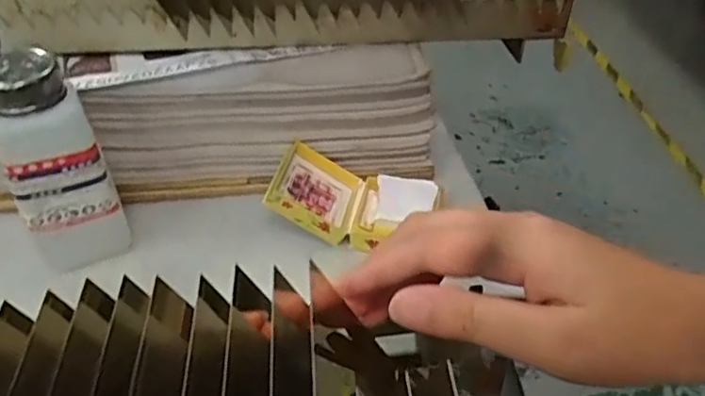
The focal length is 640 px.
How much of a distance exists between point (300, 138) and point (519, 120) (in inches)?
56.21

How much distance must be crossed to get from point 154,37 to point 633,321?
0.335 m

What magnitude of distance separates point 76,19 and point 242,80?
4.52 inches

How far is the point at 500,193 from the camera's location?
1.507 metres

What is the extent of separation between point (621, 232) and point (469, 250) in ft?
4.705

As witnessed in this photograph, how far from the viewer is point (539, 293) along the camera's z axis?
23.6cm

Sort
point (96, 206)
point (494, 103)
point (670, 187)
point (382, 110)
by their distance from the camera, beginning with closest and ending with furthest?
point (96, 206)
point (382, 110)
point (670, 187)
point (494, 103)

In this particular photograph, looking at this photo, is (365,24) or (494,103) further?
(494,103)

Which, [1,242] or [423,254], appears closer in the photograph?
[423,254]

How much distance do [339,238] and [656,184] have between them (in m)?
1.375

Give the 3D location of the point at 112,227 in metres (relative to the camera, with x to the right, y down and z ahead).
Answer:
(-0.154, 0.019, 0.411)

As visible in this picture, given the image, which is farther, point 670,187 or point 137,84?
point 670,187

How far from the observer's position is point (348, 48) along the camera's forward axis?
0.427 metres

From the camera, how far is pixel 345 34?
1.403 ft

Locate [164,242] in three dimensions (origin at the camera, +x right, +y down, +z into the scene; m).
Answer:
(-0.121, 0.029, 0.411)

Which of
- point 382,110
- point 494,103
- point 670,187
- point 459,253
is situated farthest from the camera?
point 494,103

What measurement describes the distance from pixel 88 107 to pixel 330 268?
179 millimetres

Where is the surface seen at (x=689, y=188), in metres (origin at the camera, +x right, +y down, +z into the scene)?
(0.819, -0.024, 1.549)

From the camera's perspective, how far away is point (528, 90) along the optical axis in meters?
1.681

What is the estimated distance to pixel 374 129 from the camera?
426 mm

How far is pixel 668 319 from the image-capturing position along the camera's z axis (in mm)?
226

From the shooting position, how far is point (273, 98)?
40.4 centimetres

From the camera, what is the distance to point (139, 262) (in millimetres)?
398
